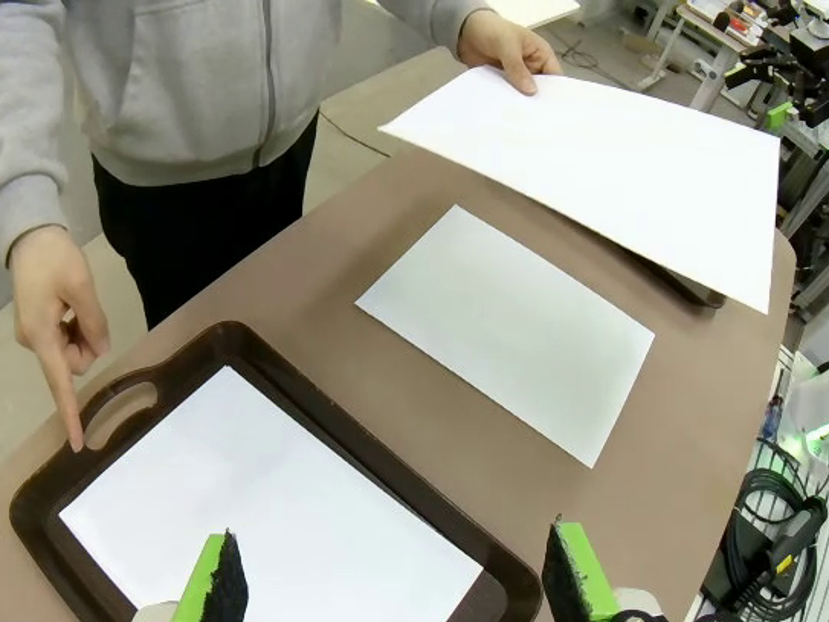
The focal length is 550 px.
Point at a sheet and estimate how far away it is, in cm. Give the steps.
Pixel: (530, 336)
Edges: (408, 251), (624, 402)
Span in pixels = sqrt((624 - 408)^2 + (402 - 251)^2) = 264 px
Physical span: about 29.4 cm
Distance from the camera = focal length * physical span / span in pixels = 550 * 29.4 / 264 = 61.2 cm
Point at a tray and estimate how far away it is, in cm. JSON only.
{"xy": [490, 619], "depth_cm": 42.7}
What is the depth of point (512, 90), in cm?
46.5
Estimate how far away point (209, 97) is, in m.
0.509
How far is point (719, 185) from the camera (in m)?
0.348
